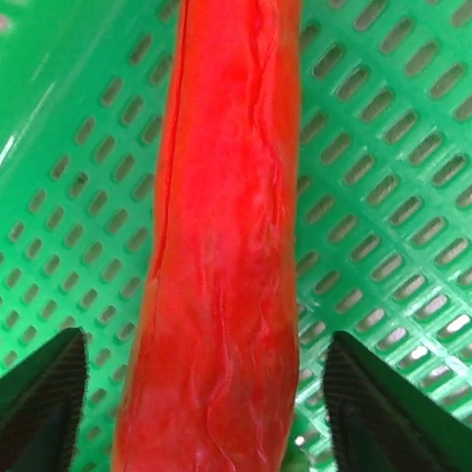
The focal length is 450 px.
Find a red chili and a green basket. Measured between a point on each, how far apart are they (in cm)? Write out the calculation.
Red chili: at (207, 407), depth ≈ 8.2 cm
Green basket: at (9, 60), depth ≈ 9.7 cm
Offset in the image plane ≈ 8.2 cm
Depth offset = 9.7 − 8.2 = 1.5 cm
Total distance = √(offset in the image plane² + depth offset²) = √(8.2² + 1.5²) = 8.3 cm
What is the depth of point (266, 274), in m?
0.082
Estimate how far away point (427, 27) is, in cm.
8.5
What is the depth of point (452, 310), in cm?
9.9
